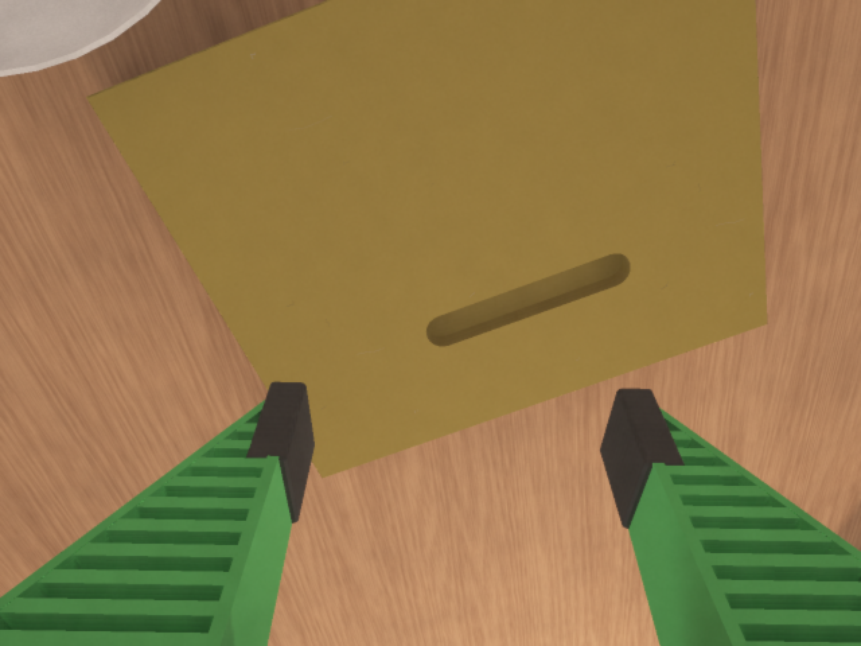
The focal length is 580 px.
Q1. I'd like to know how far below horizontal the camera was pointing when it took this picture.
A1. Around 60 deg

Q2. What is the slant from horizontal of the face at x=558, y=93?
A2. Around 0 deg

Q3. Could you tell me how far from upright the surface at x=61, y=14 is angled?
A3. Around 35 deg

